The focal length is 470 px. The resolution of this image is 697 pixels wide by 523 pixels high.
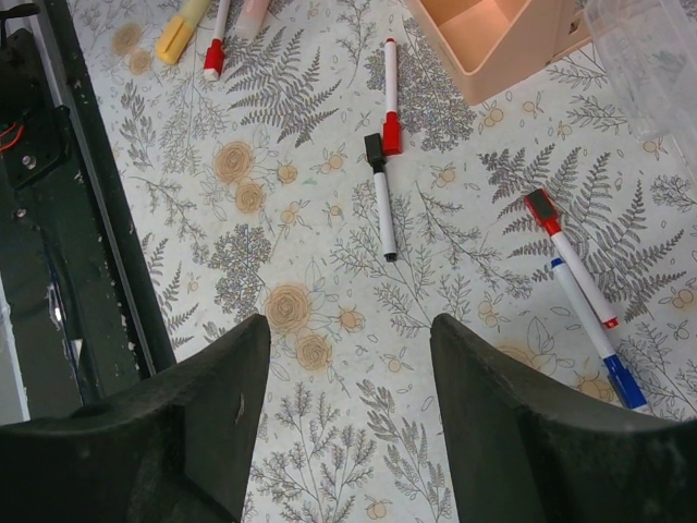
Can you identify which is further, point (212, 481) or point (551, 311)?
point (551, 311)

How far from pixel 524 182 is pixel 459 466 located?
27.7cm

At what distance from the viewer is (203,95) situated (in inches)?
17.94

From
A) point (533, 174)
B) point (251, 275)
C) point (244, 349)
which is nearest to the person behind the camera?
point (244, 349)

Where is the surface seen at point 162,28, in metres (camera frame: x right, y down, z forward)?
(-0.195, -0.243, 0.494)

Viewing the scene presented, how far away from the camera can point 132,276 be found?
43.5cm

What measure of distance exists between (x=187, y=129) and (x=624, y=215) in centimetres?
38.0

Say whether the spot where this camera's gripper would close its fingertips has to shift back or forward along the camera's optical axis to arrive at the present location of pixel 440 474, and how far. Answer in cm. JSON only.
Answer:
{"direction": "forward", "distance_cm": 16.8}

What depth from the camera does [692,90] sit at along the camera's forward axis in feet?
1.062

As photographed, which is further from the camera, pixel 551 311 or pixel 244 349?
pixel 551 311

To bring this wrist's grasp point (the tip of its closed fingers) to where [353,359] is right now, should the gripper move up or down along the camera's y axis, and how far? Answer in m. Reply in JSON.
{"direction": "down", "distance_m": 0.053}

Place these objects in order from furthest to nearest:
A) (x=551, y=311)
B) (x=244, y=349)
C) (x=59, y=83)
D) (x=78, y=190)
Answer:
(x=59, y=83)
(x=78, y=190)
(x=551, y=311)
(x=244, y=349)

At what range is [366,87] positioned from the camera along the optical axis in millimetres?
404

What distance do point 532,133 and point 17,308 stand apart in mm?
495

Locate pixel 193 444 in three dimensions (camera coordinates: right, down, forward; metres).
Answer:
(-0.027, 0.031, 0.080)

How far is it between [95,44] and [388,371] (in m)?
0.478

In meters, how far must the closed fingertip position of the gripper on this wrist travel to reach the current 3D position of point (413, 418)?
0.208

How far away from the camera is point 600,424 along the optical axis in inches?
2.44

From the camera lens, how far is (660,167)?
1.052 ft

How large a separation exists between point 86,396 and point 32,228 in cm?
18.9

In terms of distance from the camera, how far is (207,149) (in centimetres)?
43.9

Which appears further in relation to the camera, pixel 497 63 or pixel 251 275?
pixel 251 275

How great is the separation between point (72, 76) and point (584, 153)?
526 mm

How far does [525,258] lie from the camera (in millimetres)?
333

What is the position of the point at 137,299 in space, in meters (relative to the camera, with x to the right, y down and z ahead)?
(-0.191, 0.034, 0.426)

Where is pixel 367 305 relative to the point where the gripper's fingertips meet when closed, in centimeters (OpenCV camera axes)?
(1.4, 1.4, 21.0)

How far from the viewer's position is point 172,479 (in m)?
0.071
